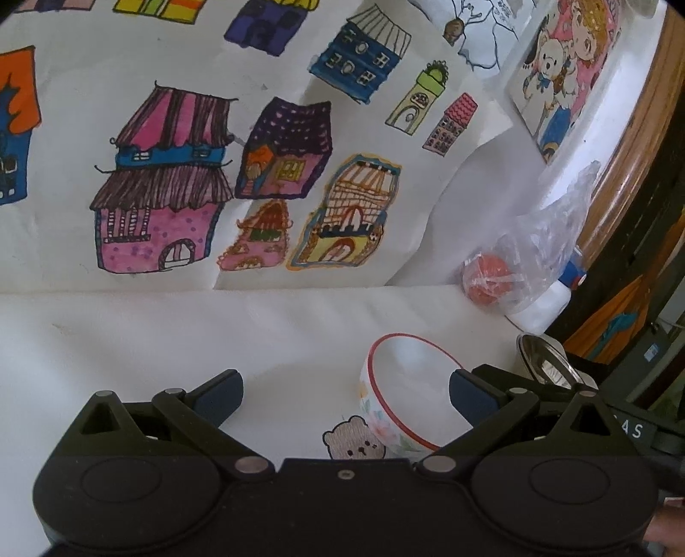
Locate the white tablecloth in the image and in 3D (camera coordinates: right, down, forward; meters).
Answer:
[129, 343], at (-0.116, 0.026, 0.142)

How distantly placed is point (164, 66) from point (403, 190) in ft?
0.70

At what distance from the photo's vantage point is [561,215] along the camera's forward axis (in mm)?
342

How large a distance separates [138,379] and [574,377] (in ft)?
1.54

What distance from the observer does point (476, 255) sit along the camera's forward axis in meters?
0.43

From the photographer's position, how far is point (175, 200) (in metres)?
0.15

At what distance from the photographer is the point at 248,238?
0.666 ft

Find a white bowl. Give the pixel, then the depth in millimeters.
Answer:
(411,386), 231 millimeters

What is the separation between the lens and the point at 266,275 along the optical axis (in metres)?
0.23

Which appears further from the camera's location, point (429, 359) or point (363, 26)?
point (429, 359)

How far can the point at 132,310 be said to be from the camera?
159mm

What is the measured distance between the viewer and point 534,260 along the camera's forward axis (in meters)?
0.38

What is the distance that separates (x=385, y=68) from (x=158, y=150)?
14.5 cm

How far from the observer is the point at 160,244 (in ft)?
0.55

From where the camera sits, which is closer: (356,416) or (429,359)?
(356,416)

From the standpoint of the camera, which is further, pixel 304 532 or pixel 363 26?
pixel 363 26

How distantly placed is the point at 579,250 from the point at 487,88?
0.31m

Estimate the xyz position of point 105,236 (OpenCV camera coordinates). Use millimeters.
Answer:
(-133, -32, 140)

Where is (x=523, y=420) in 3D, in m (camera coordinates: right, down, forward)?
(0.048, 0.034, 0.073)
